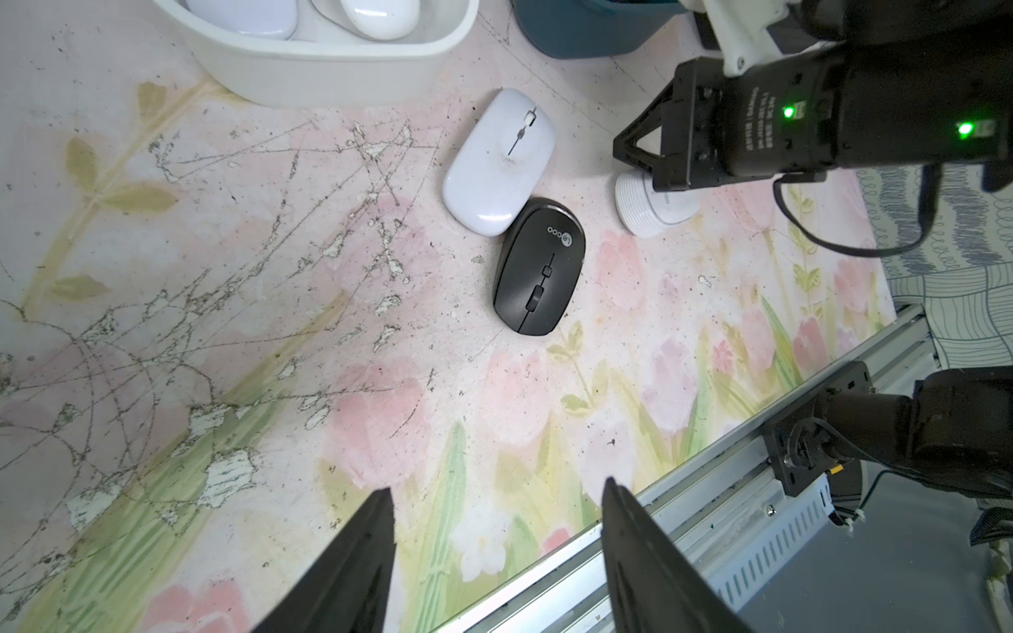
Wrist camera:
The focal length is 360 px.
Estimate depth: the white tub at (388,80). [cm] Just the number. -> 20.9
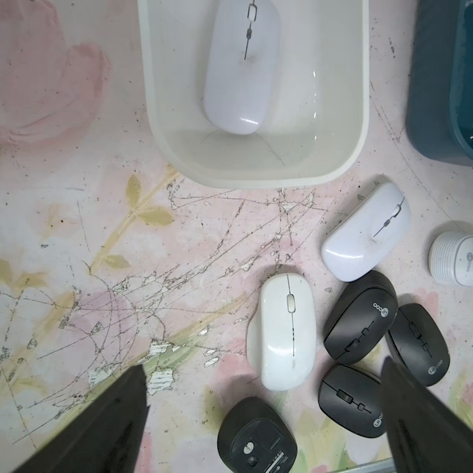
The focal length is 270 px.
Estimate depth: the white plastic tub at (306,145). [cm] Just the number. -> 26.4
